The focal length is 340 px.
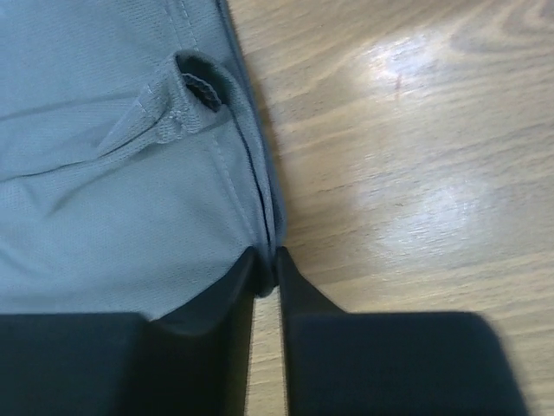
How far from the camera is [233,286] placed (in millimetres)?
99

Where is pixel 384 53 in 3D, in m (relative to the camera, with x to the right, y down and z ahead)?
(0.038, -0.057, 0.122)

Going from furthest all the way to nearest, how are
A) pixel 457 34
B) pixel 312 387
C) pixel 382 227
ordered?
1. pixel 382 227
2. pixel 457 34
3. pixel 312 387

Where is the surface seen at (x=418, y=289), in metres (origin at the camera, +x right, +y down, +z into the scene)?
(0.061, 0.035, 0.149)

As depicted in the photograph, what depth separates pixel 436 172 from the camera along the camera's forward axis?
0.436ft

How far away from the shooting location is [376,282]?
5.94 inches

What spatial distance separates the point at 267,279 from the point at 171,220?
0.172 ft

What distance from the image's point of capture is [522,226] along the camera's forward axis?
0.135m

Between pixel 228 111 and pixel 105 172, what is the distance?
6.5cm

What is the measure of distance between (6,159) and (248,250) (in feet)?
0.399

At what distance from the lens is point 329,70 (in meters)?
0.127

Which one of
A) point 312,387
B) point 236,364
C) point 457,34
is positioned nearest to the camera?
point 312,387

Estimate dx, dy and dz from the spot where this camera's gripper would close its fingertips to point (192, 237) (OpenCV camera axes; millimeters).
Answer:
(-34, -7, 10)

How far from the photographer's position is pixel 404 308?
6.02 inches

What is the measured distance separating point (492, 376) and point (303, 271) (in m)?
0.125

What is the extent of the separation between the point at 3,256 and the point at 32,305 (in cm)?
3.1

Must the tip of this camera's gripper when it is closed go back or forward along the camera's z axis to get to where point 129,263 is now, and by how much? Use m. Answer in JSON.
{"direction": "forward", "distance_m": 0.019}

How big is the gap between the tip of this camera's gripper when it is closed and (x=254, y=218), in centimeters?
1.6

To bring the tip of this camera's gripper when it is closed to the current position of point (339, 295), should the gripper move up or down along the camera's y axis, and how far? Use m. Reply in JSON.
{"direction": "down", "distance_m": 0.019}

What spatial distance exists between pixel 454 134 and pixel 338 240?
0.201 ft

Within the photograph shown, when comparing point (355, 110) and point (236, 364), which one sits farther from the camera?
point (355, 110)

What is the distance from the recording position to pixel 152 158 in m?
0.149

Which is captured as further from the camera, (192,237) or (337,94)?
(192,237)

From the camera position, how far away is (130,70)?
0.139m

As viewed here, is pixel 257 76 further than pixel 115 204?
No

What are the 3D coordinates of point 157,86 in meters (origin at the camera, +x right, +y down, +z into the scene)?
(-0.049, -0.050, 0.137)

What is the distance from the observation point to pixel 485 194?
0.133 m
